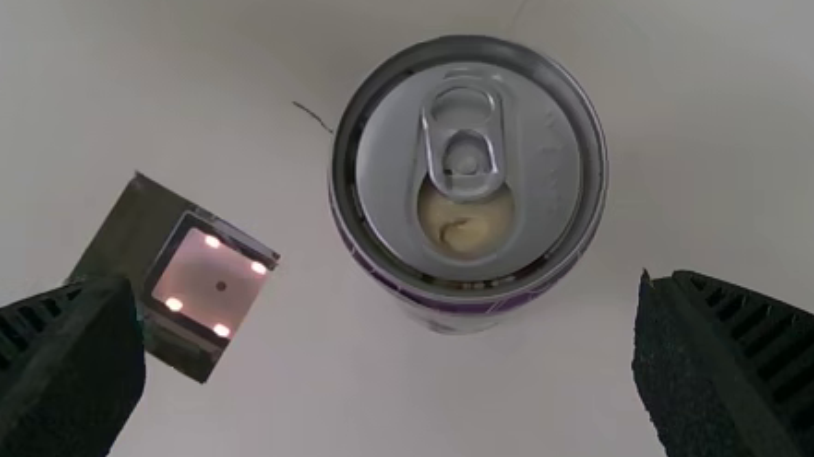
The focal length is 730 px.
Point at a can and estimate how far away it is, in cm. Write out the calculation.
Location: (469, 152)
Opposite edges: (368, 274), (568, 74)
Size in pixels = sqrt((568 - 368)^2 + (274 - 74)^2) = 283 px
Physical size: about 5.6 cm
Depth = focal length * physical size / size in pixels = 730 * 5.6 / 283 = 14.4 cm
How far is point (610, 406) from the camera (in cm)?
28.1
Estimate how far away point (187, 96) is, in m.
0.30
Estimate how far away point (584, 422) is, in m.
0.28
